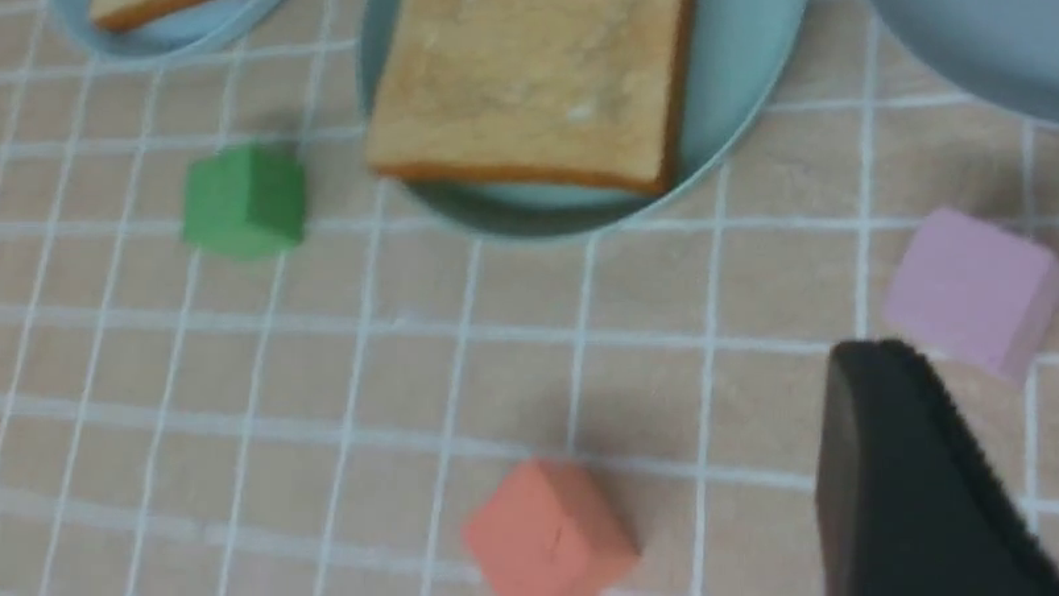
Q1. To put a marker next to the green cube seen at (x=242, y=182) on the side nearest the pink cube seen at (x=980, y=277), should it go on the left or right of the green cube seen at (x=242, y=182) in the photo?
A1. right

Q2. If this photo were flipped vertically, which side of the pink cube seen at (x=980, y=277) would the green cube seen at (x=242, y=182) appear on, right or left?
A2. left

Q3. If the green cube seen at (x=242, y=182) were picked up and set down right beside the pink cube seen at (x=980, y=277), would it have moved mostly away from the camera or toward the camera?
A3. toward the camera

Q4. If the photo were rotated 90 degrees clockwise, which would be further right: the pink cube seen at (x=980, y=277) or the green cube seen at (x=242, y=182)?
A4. the green cube

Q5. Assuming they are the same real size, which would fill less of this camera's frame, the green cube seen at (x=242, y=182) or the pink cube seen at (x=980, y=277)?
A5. the green cube

